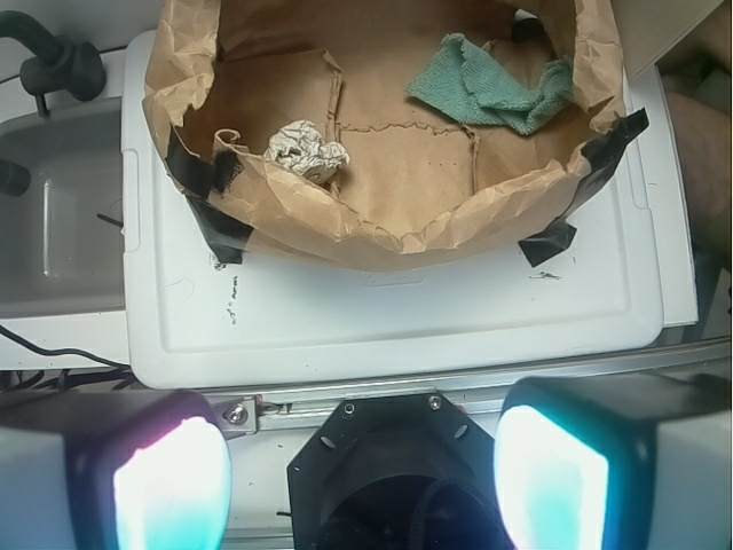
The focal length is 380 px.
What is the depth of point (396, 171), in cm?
28.7
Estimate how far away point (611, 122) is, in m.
0.164
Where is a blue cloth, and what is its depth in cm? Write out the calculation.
Position in the image: (487, 86)
Endpoints: (425, 70), (566, 104)
Apparent size = sqrt((566 - 425)^2 + (104 - 70)^2) = 145 px
Physical size: about 10.2 cm
Depth = focal length * physical size / apparent size = 380 * 10.2 / 145 = 26.7 cm
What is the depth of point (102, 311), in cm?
31.1
